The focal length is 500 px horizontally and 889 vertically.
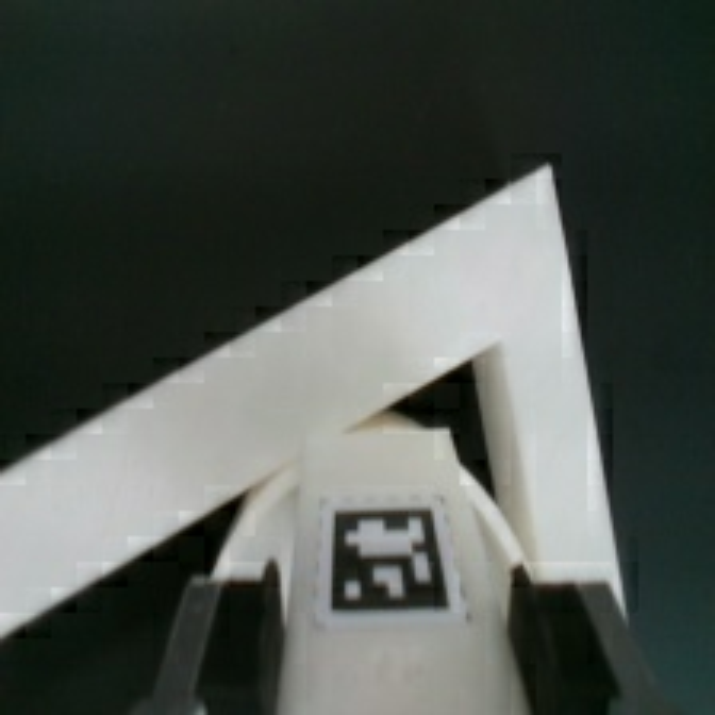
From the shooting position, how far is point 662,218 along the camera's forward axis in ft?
0.536

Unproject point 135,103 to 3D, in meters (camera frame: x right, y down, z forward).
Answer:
(-0.066, -0.041, 0.147)

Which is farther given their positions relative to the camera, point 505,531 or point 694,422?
point 694,422

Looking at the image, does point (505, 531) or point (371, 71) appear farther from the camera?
point (371, 71)

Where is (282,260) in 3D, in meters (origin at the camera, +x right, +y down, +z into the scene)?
(-0.024, -0.016, 0.153)

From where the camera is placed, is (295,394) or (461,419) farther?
(461,419)

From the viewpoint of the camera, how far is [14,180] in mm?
145

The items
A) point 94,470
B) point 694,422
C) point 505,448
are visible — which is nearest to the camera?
point 94,470

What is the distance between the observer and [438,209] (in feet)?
0.514

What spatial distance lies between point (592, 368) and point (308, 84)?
0.103 m

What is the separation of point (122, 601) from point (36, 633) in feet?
0.083

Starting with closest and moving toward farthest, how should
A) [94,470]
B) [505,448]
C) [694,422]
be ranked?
1. [94,470]
2. [505,448]
3. [694,422]

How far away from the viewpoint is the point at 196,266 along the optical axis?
15.0 centimetres

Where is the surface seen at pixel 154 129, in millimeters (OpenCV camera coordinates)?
(-61, -37, 148)

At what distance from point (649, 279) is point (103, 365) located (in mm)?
170

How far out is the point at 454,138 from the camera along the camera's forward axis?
0.513ft

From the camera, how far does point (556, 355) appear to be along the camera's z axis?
13.2 centimetres

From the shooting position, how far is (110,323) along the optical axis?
5.86 inches

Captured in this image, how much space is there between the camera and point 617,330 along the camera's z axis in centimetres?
16.3

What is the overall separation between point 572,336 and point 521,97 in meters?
0.050

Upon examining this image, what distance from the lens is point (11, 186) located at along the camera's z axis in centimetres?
14.5

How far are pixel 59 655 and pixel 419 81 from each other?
0.145 m

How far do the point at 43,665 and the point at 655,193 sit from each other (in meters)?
0.206
